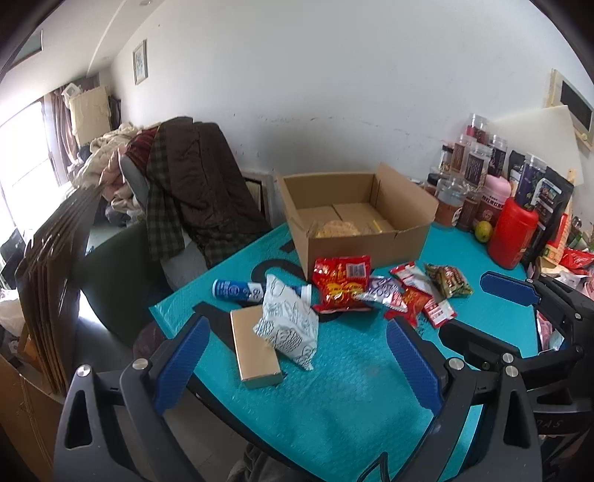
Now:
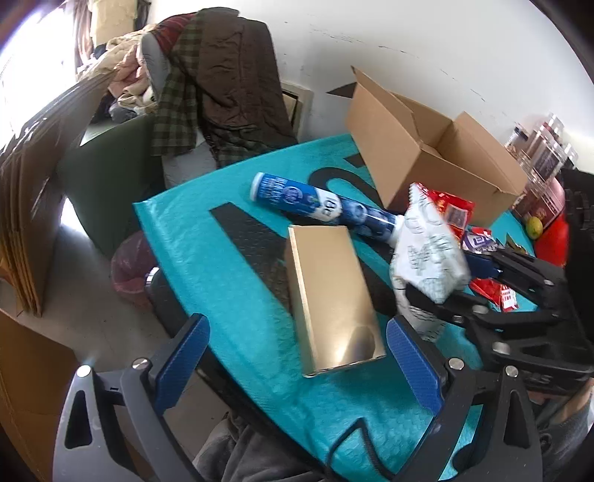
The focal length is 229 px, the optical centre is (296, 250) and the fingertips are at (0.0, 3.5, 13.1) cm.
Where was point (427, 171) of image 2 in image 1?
[325, 248]
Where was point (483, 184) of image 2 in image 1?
[377, 235]
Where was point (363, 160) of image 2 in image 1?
[294, 245]
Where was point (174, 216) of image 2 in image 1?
[173, 313]
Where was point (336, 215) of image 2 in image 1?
[261, 297]
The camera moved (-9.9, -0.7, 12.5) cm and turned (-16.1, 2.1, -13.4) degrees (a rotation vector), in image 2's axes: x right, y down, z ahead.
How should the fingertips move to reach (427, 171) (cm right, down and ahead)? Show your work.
Same point in image 1: (325, 248)
Lens distortion: too large to triangulate
Depth by eye ≈ 19.4 cm
Right of the camera ≈ 13.4 cm
Down from the camera ≈ -8.1 cm
Offset = (right, down, depth) − fingertips = (13.4, -8.1, 19.4) − (0.0, 3.5, 13.1) = (13.4, -11.6, 6.3) cm
Would closing now pinch that exact spot? no
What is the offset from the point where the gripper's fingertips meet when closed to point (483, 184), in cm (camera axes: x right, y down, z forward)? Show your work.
Same point in image 1: (377, 235)
Lens distortion: too large to triangulate
Depth by eye ≈ 19.3 cm
Right of the camera ≈ 22.2 cm
Down from the camera ≈ -7.9 cm
Offset = (right, down, depth) − fingertips = (22.2, -7.9, 19.3) − (0.0, 3.5, 13.1) = (22.2, -11.4, 6.2) cm
Would closing now pinch that exact spot? no
